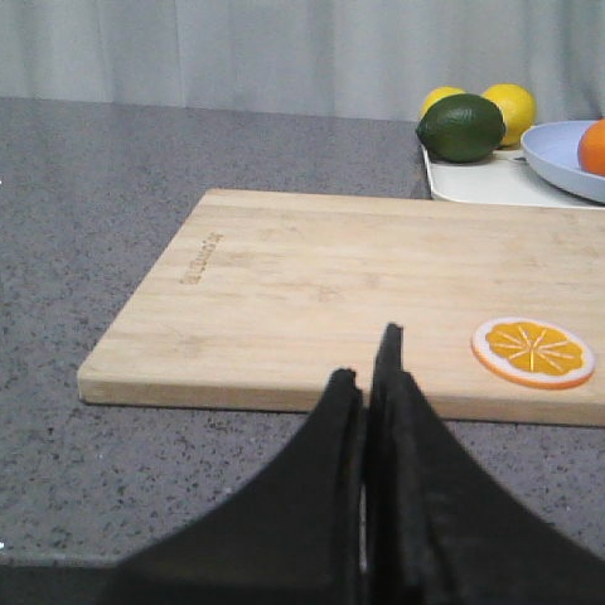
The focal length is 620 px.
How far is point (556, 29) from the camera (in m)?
0.747
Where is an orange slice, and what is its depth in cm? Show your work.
Position in the image: (530, 352)
Edges: (472, 337), (593, 368)
Size in the image = √((593 − 472)² + (368 − 337)²) = 125 px
Actual size ≈ 5.8 cm
Distance = focal length × actual size / size in the image = 620 × 5.8 / 125 = 28.8 cm
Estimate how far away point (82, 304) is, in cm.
35.7
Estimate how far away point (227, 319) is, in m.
0.321
